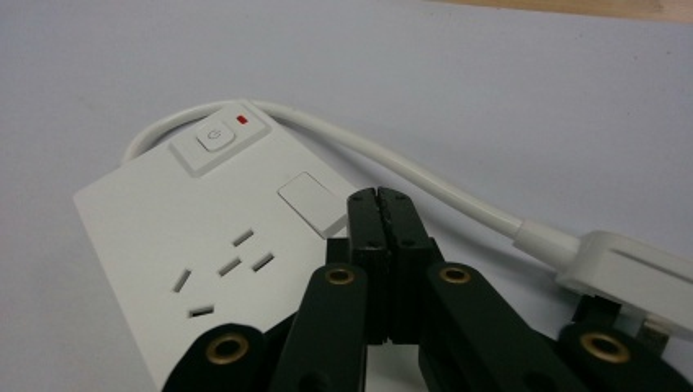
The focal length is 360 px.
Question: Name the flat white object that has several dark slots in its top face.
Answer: It is a power strip.

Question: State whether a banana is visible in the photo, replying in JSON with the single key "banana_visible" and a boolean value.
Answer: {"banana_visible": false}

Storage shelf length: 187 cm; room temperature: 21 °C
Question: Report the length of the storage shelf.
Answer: The storage shelf is 187 cm long.

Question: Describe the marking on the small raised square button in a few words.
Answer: A power symbol

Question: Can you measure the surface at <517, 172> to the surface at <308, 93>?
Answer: 12.1 cm

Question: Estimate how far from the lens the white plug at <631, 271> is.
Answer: 9.1 cm

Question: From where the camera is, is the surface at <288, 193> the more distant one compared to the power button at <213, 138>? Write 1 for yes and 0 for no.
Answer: 0

